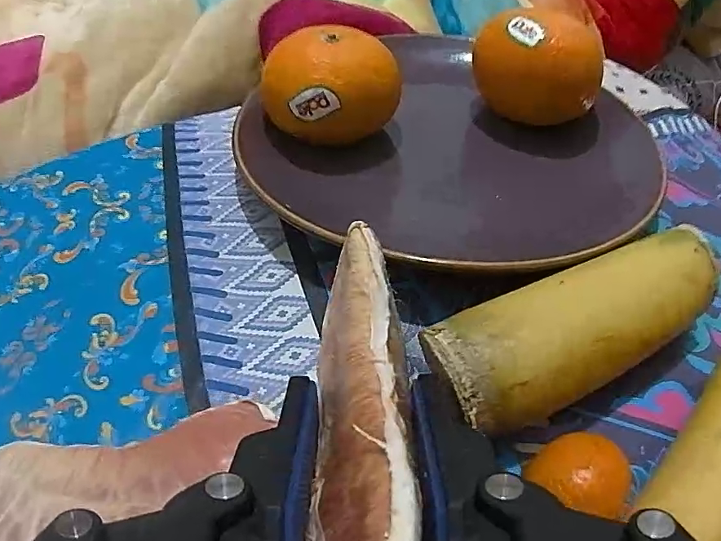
**Question:** For a two-finger grasp, how wide is the orange seen at (x=330, y=82), in millimetres?
**Answer:** 60mm

**Question:** In three-dimensional space, how far apart are the dark brown plate seen at (x=453, y=185) and the orange seen at (x=330, y=82), in millimetres?
**Answer:** 65mm

**Question:** Tell me the distance between the camera and the orange seen at (x=330, y=82). I need it in millimetres.
**Answer:** 187mm

